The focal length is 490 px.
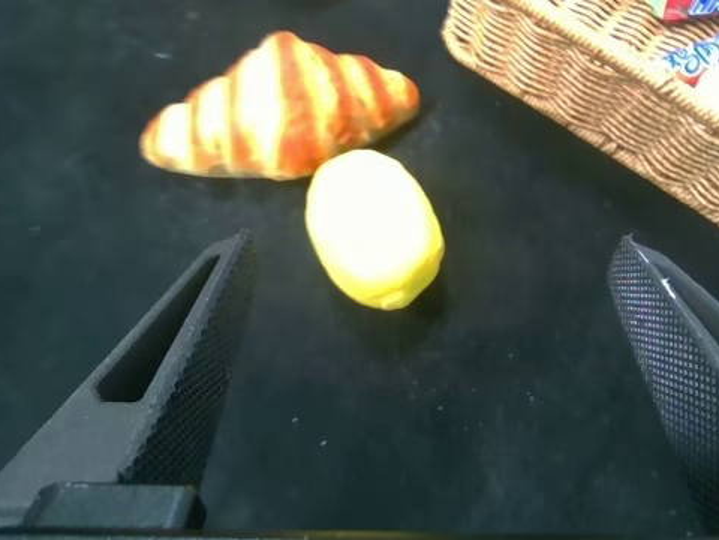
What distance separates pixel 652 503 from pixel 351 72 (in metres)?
0.268

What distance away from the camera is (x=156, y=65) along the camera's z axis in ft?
1.063

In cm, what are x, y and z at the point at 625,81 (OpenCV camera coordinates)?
(12.8, -9.1, 22.4)

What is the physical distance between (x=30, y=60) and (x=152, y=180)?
0.129 meters

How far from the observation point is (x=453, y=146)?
0.285 metres

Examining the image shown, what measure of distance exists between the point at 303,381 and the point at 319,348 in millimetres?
19

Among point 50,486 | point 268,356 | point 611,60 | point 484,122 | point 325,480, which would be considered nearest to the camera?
point 50,486

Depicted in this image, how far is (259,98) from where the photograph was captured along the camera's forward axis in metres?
0.255

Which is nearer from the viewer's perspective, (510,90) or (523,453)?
(523,453)

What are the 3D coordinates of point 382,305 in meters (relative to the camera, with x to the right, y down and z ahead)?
(0.012, 0.017, 0.234)

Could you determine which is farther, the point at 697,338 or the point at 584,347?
the point at 584,347

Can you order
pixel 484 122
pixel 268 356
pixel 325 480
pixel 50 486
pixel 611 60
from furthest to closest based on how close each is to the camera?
pixel 484 122 > pixel 268 356 > pixel 325 480 > pixel 611 60 > pixel 50 486

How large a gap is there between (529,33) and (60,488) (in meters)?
0.263

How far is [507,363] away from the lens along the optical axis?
24.8cm

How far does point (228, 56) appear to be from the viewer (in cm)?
32.0

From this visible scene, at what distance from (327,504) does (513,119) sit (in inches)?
9.32

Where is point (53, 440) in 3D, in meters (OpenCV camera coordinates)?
(-0.046, 0.025, 0.075)

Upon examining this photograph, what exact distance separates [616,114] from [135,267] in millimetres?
277

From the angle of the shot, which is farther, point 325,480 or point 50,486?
point 325,480

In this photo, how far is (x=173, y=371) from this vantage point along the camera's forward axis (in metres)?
0.086

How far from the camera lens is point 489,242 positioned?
26.7 centimetres

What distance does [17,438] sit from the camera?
0.266 m

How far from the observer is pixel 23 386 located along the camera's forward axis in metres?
0.274
